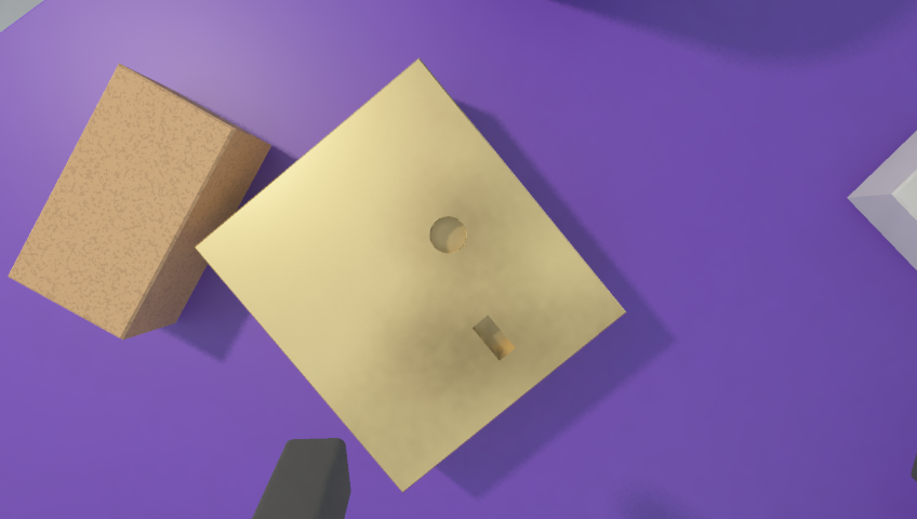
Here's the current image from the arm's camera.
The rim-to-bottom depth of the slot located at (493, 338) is 9mm.
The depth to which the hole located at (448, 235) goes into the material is 7mm.
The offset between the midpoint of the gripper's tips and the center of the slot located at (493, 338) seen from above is 20mm.
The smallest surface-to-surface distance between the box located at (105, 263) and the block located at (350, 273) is 7mm.
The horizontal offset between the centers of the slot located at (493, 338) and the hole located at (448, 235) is 35mm.
